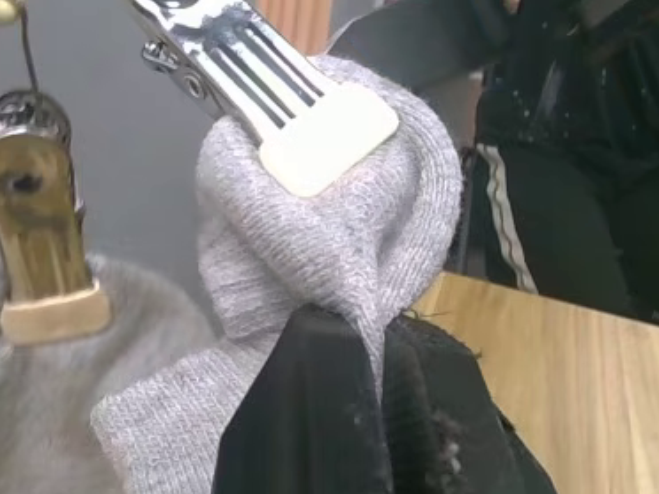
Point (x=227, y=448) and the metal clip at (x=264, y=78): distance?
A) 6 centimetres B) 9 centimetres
A)

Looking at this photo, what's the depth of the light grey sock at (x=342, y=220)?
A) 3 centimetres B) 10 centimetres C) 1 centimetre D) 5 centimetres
B)

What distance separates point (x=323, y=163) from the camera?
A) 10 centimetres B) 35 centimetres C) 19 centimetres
A)

